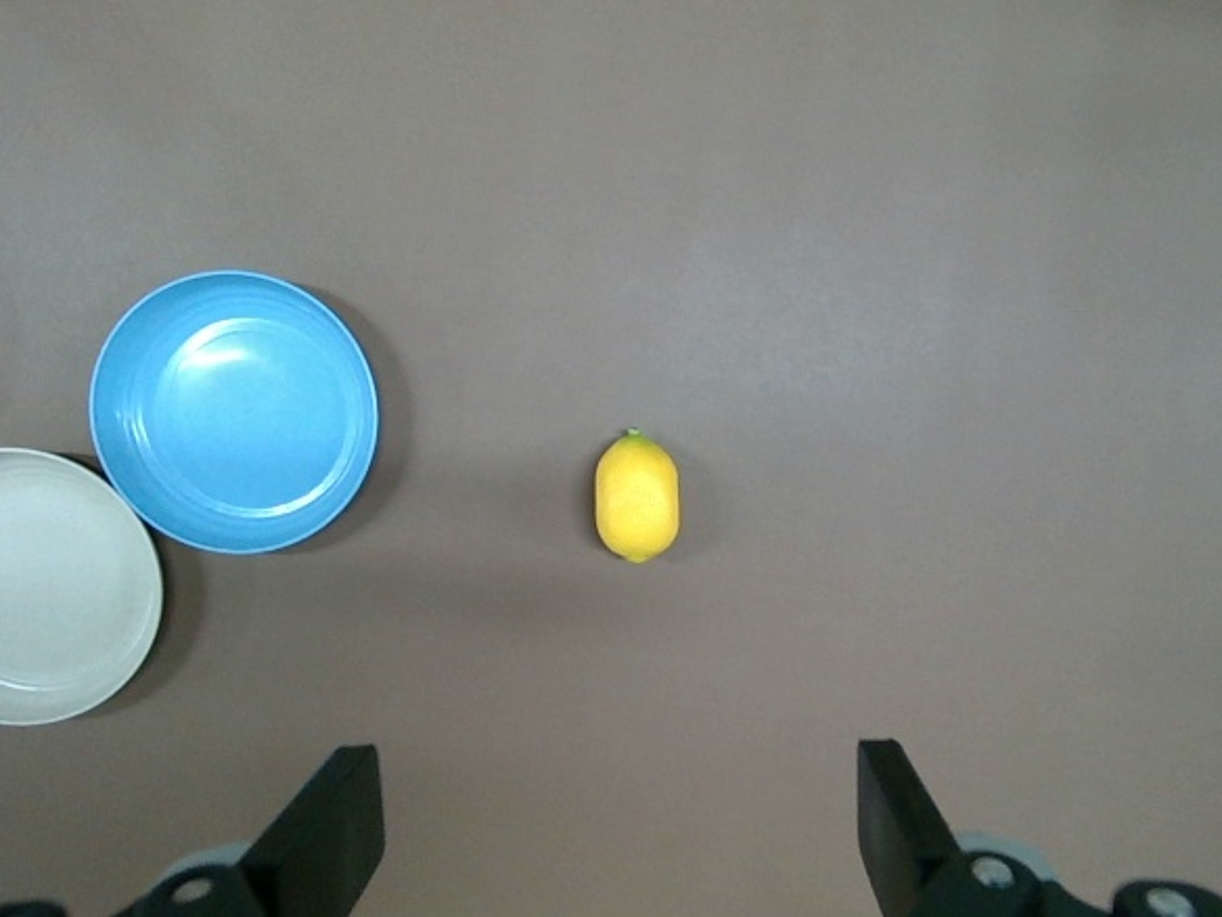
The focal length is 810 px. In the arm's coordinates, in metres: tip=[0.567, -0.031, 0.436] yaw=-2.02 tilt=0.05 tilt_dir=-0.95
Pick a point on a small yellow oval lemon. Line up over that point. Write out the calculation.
Small yellow oval lemon: pixel (639, 497)
Going straight down, the gripper lands at: (639, 507)
Gap right in the image ≈ 0.000 m
Gap up in the image ≈ 0.007 m
Image right, in the arm's axes = (cos(yaw), sin(yaw)) = (cos(-2.02), sin(-2.02)) = (-0.434, -0.901)
Image up, in the arm's axes = (-sin(yaw), cos(yaw)) = (0.901, -0.434)
Move = gap right × image right + gap up × image up = 0.000 × (-0.434, -0.901) + 0.007 × (0.901, -0.434) = (0.006, -0.003) m
New position = tip + move = (0.567, -0.031) + (0.006, -0.003) = (0.573, -0.034) m
Length of the move = √(0.006² + (-0.003)²) = 0.007 m
Lined up before the move (within 0.02 m)? 0.007 < 0.02, so yes
